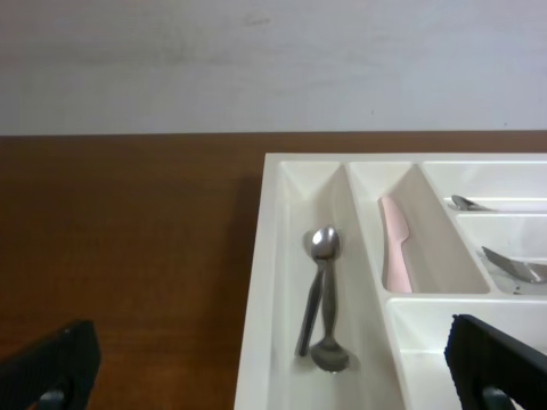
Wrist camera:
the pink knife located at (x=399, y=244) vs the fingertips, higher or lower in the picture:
Higher.
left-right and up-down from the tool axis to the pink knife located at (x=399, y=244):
Right: 0.121 m, down: 0.121 m.
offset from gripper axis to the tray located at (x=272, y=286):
Left: 0.001 m, down: 0.097 m.
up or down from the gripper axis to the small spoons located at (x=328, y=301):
Down.
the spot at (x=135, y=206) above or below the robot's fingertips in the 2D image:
Above.
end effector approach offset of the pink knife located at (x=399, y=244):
0.238 m.
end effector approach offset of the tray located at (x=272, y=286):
0.143 m.
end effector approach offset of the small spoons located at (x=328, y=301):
0.175 m.
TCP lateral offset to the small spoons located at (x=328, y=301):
Right: 0.045 m.
